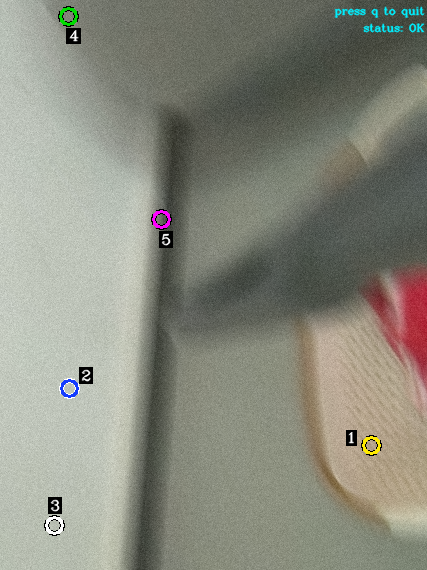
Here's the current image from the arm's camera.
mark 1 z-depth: 482 mm
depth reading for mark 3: 637 mm
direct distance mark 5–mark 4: 267 mm
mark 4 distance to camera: 727 mm
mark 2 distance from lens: 711 mm
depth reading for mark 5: 899 mm
